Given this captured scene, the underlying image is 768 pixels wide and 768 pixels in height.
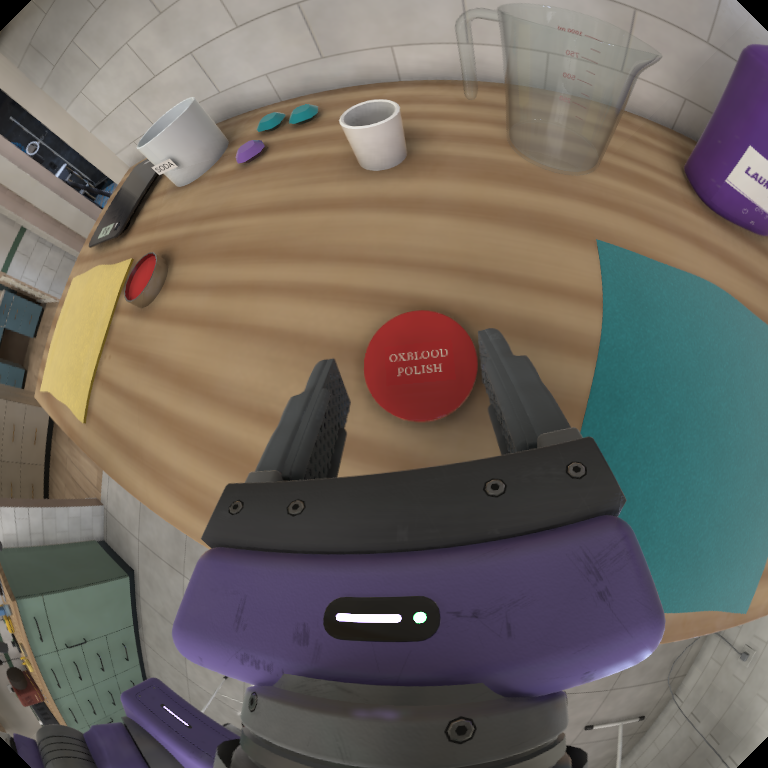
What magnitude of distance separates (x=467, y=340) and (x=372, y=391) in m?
0.069

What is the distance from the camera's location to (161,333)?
276mm

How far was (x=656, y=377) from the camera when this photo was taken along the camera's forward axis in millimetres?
167

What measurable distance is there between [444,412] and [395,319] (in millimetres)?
70

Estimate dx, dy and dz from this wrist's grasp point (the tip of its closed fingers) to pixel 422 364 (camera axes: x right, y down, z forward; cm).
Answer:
(1.2, -0.5, 4.5)

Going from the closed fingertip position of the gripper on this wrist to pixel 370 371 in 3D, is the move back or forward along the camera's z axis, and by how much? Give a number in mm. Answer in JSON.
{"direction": "forward", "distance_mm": 52}

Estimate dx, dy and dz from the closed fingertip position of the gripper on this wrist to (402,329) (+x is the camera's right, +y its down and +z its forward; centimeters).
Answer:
(-0.1, -2.9, 5.3)

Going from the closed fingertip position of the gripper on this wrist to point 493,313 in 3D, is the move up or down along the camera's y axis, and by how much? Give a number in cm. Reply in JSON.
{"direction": "up", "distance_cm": 4.1}

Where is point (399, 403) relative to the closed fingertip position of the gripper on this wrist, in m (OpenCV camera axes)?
(-0.003, 0.020, 0.043)

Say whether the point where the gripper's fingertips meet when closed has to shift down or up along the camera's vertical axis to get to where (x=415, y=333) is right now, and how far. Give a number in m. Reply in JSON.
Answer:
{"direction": "up", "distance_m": 0.025}

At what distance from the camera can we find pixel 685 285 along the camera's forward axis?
6.68 inches

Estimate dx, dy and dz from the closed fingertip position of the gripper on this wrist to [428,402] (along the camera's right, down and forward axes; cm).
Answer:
(1.5, 1.9, 3.9)

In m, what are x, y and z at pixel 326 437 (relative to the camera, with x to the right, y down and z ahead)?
(-0.023, 0.021, 0.123)

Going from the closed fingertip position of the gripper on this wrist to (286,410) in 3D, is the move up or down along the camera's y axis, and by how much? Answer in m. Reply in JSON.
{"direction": "down", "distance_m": 0.018}

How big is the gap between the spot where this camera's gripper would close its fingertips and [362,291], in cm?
10.3

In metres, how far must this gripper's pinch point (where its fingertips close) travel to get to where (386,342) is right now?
0.058

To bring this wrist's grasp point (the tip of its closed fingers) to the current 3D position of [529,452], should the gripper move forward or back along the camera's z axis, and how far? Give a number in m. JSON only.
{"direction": "back", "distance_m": 0.091}

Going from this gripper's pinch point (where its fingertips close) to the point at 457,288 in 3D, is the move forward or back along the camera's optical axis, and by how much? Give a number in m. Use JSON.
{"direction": "forward", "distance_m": 0.061}

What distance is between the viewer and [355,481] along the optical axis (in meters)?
0.068

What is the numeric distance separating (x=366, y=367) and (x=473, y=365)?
0.069m
